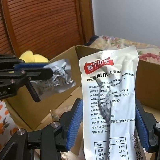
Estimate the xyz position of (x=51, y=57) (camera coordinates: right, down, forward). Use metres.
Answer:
(-0.252, -0.185, 1.020)

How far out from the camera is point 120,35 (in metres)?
1.963

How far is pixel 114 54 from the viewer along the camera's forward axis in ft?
0.471

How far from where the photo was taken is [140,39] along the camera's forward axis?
5.750 ft

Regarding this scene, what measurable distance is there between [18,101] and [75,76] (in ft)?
0.581

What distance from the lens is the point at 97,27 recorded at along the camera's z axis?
2161mm

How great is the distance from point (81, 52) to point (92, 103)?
0.228 metres

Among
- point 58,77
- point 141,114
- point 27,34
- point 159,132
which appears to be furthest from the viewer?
point 27,34

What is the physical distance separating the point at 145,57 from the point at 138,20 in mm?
1038

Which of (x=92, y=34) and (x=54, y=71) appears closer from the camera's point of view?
(x=54, y=71)

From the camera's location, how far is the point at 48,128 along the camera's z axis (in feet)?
0.261

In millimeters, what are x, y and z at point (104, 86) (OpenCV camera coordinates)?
(25, 7, 125)

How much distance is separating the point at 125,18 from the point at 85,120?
201.9 centimetres

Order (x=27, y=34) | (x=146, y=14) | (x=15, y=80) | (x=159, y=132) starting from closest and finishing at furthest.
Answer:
(x=159, y=132) → (x=15, y=80) → (x=27, y=34) → (x=146, y=14)

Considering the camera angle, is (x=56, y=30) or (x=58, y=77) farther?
(x=56, y=30)

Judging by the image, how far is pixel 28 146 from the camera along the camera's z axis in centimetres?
7.0

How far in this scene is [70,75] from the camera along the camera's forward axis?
204 millimetres

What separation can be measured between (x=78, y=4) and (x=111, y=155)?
1.217m

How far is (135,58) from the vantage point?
5.00 inches

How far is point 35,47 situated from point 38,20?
0.206 metres

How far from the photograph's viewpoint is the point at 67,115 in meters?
0.097

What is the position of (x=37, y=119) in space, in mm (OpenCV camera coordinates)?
(-112, 100, 288)
